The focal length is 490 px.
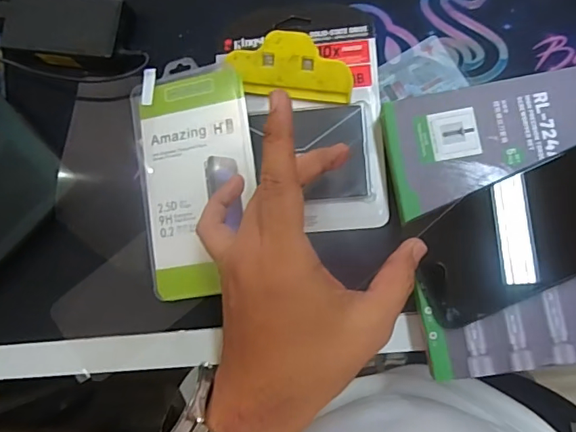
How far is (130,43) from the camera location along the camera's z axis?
15.77 inches

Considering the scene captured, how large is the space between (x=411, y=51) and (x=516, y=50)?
0.260 ft

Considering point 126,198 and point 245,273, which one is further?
point 126,198

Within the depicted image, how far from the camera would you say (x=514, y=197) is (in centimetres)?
144.0

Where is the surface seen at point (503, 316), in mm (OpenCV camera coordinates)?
(140, 65, 314)

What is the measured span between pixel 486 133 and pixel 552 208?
118.5 centimetres

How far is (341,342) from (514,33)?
275 mm

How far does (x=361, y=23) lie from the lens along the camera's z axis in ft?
1.251

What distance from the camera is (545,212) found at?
1.360 m

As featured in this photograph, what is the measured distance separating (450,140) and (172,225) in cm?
20.9

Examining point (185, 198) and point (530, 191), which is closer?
point (185, 198)

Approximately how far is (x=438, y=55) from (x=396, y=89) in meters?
0.043

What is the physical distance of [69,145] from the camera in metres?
0.383

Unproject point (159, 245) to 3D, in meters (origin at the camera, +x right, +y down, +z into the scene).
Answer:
(-0.094, 0.021, 0.372)

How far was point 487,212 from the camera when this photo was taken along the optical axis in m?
1.432

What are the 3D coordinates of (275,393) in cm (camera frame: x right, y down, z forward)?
(-0.6, 8.9, 25.3)

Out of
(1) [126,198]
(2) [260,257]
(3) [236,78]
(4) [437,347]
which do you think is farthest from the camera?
(1) [126,198]

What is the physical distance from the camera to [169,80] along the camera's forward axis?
381mm

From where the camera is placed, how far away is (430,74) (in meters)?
0.368

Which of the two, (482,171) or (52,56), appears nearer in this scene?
(482,171)

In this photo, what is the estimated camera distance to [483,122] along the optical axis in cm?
33.0

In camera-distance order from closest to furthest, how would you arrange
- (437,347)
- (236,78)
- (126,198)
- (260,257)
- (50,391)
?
(260,257), (437,347), (236,78), (126,198), (50,391)

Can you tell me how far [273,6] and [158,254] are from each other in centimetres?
21.7
